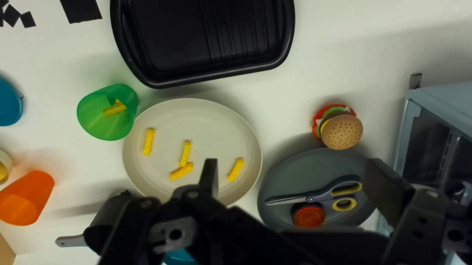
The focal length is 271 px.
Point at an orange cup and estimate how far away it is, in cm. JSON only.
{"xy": [26, 199], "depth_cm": 45.2}
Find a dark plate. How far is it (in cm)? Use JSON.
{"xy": [287, 176], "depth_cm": 54.5}
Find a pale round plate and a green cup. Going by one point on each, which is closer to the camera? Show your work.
Pale round plate: pixel (195, 116), depth ≈ 47.2 cm
Green cup: pixel (107, 126), depth ≈ 42.8 cm
Depths: 42.8 < 47.2
Answer: green cup
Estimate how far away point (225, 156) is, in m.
0.514
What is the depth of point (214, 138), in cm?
49.5
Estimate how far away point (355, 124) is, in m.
0.436
